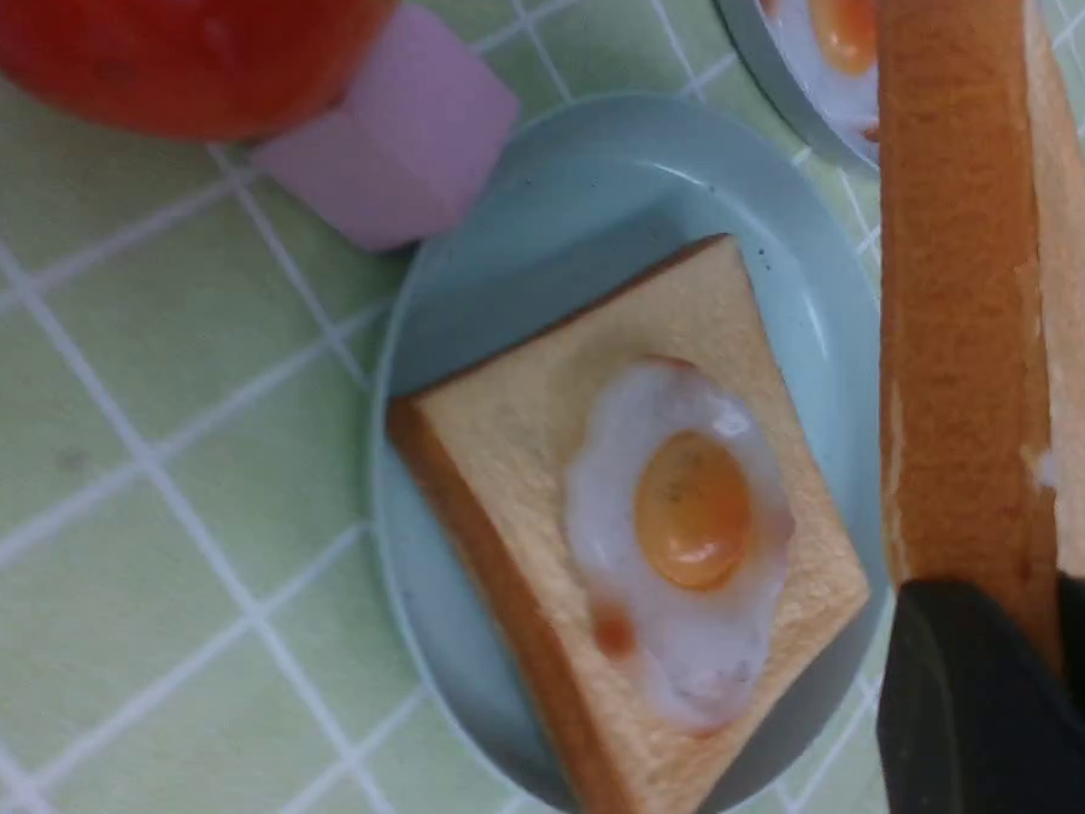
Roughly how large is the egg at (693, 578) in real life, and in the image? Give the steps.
Physical size ≈ 8.6 cm
Opposite edges: (635, 361), (731, 720)
Size in pixels = √((731 - 635)² + (720 - 361)²) = 372 px
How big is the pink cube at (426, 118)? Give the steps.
Physical size ≈ 4.6 cm
Opposite edges: (324, 218), (483, 63)
Size in pixels = √((483 - 324)² + (218 - 63)²) = 222 px
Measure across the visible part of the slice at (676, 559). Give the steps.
Physical size ≈ 10.6 cm
Opposite edges: (555, 326), (760, 721)
Size in pixels = √((760 - 555)² + (721 - 326)²) = 445 px
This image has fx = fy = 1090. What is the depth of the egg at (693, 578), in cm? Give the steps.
Distance from the camera = focal length · physical size / size in pixels = 1090 · 8.6 / 372 = 25.2 cm
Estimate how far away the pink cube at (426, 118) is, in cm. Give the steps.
Distance from the camera = focal length · physical size / size in pixels = 1090 · 4.6 / 222 = 22.6 cm
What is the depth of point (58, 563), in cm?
19.3
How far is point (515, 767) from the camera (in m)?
0.239
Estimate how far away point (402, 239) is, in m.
0.230
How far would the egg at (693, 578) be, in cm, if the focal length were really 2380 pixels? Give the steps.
Distance from the camera = focal length · physical size / size in pixels = 2380 · 8.6 / 372 = 55.0 cm
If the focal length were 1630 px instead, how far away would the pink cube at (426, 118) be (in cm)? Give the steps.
Distance from the camera = focal length · physical size / size in pixels = 1630 · 4.6 / 222 = 33.8 cm
